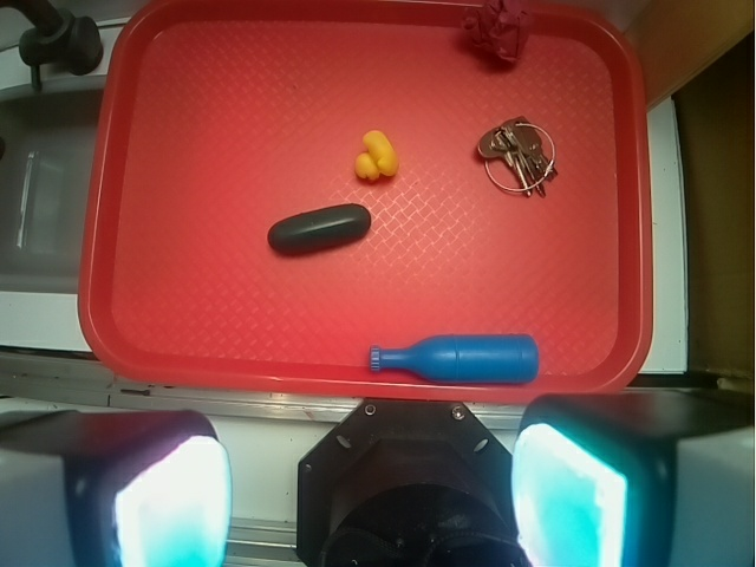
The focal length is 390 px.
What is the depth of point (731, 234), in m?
0.275
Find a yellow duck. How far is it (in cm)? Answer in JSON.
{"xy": [376, 156], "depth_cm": 30.4}
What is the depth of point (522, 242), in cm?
31.3
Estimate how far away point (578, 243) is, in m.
0.313
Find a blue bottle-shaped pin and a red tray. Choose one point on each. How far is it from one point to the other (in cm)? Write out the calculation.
Blue bottle-shaped pin: at (458, 357), depth ≈ 27.3 cm
Red tray: at (212, 142), depth ≈ 32.0 cm
Gap in the image plane ≈ 25.7 cm
Depth gap = 32.0 − 27.3 = 4.7 cm
Straight-line distance = √(gap in the image plane² + depth gap²) = √(25.7² + 4.7²) = 26.1 cm
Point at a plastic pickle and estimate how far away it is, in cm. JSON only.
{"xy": [318, 228], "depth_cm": 29.5}
